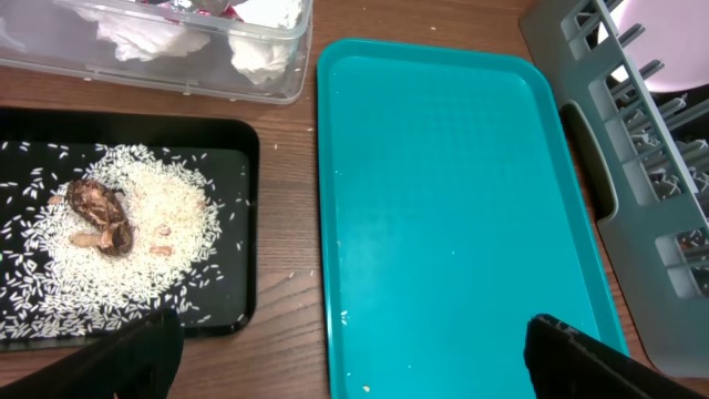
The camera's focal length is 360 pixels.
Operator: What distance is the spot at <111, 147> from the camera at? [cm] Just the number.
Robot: 32.8
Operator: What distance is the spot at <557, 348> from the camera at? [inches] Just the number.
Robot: 3.2
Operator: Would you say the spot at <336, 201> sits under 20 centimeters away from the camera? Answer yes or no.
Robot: No
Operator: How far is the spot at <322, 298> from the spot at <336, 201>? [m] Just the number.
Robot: 0.095
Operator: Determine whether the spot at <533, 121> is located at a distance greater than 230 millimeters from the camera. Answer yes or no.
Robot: Yes
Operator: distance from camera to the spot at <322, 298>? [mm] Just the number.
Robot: 329
